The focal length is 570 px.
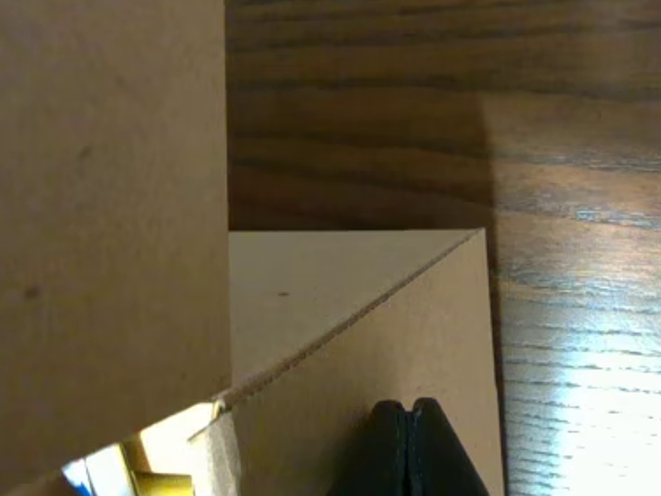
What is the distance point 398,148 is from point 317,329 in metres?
0.088

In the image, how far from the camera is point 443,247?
5.57 inches

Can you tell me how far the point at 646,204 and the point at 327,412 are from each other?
9.9 centimetres

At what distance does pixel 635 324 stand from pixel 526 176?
0.049 metres

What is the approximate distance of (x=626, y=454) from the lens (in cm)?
14.9

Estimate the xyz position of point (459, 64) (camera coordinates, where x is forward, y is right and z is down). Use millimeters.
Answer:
(154, 36, -51)

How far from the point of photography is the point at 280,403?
0.269 feet

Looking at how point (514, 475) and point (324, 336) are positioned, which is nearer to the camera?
point (324, 336)

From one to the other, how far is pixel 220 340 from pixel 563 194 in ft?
0.351

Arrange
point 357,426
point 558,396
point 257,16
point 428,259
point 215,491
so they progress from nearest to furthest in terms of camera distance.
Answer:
point 215,491
point 357,426
point 428,259
point 558,396
point 257,16

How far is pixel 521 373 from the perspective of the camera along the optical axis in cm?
16.0

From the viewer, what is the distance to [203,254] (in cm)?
7.3

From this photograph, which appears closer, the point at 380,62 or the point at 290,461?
the point at 290,461

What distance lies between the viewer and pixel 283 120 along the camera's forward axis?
18.5 cm

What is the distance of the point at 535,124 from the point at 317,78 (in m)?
0.069

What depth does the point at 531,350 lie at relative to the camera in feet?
0.516

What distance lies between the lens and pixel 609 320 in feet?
0.476

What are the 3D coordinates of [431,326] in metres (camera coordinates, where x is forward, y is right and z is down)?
(0.124, 0.022, 0.017)

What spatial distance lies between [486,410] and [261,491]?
93mm

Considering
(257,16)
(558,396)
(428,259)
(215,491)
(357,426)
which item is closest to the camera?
(215,491)

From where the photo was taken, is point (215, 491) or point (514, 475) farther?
point (514, 475)

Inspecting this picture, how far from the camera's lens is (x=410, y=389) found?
0.375 feet

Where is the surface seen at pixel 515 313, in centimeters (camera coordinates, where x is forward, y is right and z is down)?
(15.8, 5.3, 1.9)
